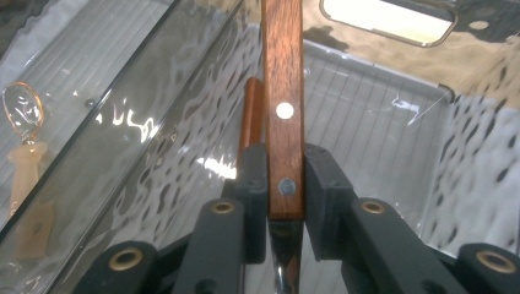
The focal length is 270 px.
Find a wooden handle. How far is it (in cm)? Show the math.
Pixel: (283, 153)
Endpoints: (266, 109), (302, 109)
Span in the image = 302 - 266 = 36 px
Real span ≈ 1.2 cm
Distance from the camera = focal length * real span / span in the image = 270 * 1.2 / 36 = 9.0 cm
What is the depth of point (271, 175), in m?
0.088
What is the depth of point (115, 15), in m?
0.245
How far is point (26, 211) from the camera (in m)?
0.108
